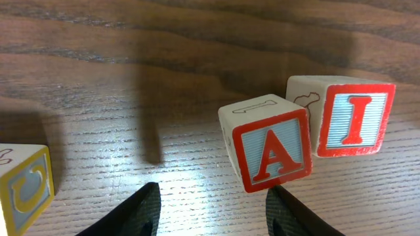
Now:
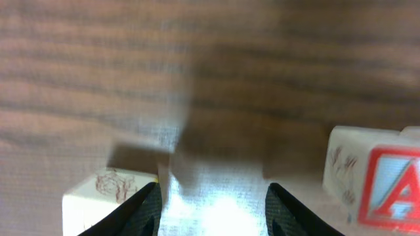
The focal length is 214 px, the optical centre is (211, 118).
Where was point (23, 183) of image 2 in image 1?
out of view
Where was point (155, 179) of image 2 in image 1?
[44, 147]
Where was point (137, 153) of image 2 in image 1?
[14, 120]
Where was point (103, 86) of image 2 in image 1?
out of view
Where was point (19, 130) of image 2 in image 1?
out of view
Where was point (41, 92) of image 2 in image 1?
out of view
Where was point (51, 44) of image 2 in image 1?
out of view
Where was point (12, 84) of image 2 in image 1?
out of view
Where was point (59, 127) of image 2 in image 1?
out of view
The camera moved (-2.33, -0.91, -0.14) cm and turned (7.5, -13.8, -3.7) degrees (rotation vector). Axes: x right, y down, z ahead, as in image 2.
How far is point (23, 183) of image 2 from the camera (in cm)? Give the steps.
Same point in image 1: out of view, so can't triangulate
Depth: about 12.2 cm
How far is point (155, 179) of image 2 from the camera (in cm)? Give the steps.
Same point in image 1: (44, 147)
Lens distortion: small
With the camera's turn undone = (44, 147) rotated by (-7.5, 13.8, 3.7) degrees = (110, 162)
Parallax in x = 110 - 155 = -45 px
Pixels from centre = 110 - 211 = -101 px
Depth = (focal length * move right - pixels from centre * move ahead) / parallax = (214 * (-2.33) - (-101) * (-0.14)) / (-45) = (-498.62 - 14.14) / (-45) = -512.76 / (-45) = 11.4 cm
